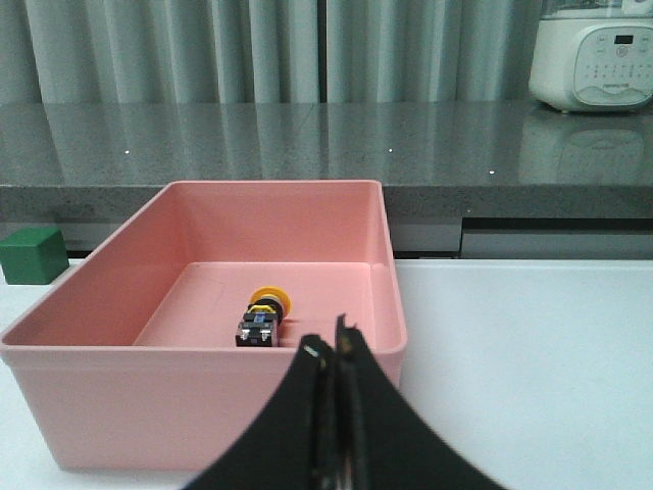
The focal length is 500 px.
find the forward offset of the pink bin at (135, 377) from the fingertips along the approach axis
14.7 centimetres

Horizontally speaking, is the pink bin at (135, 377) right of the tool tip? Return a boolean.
false

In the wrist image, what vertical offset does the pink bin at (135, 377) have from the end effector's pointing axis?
11.1 centimetres down

